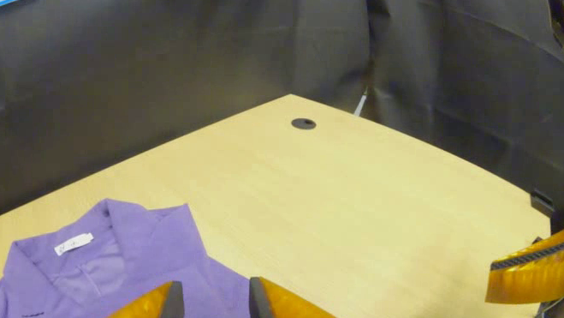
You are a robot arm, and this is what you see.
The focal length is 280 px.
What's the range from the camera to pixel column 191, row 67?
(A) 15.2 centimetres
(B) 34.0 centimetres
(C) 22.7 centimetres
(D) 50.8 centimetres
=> D
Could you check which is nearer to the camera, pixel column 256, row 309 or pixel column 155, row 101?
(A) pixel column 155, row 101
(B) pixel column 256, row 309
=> B
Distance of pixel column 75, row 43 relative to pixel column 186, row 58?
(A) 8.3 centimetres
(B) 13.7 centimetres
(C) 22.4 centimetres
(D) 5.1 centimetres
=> C
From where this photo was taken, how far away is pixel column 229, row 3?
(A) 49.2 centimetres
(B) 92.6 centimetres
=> A
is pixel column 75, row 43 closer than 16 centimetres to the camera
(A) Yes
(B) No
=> B
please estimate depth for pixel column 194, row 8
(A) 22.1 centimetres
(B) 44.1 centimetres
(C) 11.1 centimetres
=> B
